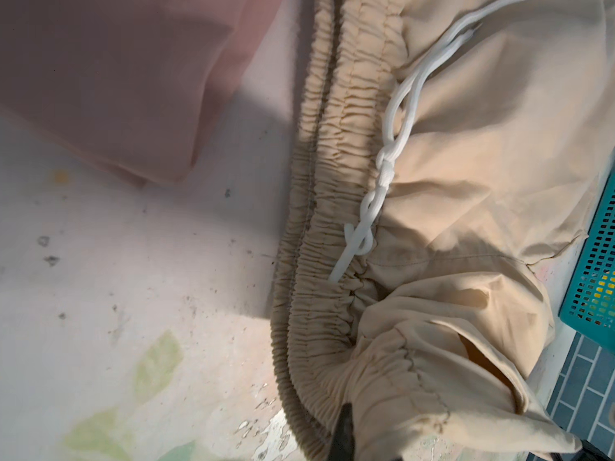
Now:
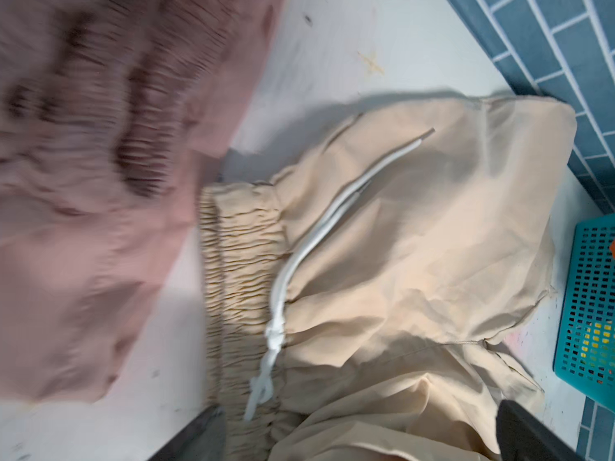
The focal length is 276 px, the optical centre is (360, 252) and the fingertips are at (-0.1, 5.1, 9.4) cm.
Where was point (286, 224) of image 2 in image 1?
[410, 24]
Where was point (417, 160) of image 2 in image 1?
[529, 12]
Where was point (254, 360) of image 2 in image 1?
[351, 201]
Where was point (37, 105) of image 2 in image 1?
out of view
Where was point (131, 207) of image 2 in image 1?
out of view
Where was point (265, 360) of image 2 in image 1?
[368, 202]
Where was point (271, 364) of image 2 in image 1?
[377, 206]
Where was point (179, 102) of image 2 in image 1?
out of view
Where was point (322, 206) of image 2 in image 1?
[445, 23]
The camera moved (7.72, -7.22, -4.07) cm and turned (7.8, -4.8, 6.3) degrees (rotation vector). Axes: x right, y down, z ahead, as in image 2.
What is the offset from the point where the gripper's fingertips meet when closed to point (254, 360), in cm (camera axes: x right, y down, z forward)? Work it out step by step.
Same point in image 1: (351, 201)
Lens distortion: small, but non-square pixels can throw off triangulation
Depth by eye ≈ 18.4 cm
Right of the camera ≈ -7.0 cm
Down from the camera ≈ 6.7 cm
Offset = (right, down, depth) - fingertips = (-7.0, 6.7, 18.4) - (-0.1, 5.1, 9.4) = (-6.9, 1.6, 9.0) cm
Would closing now pinch that exact spot? no
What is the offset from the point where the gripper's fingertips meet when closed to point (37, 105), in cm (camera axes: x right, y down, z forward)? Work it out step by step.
Same point in image 1: out of view, so can't triangulate
Depth by eye ≈ 11.2 cm
Right of the camera ≈ -13.1 cm
Down from the camera ≈ -5.6 cm
Offset = (right, down, depth) - fingertips = (-13.1, -5.6, 11.2) - (-0.1, 5.1, 9.4) = (-13.0, -10.7, 1.8) cm
Would closing now pinch that exact spot? no
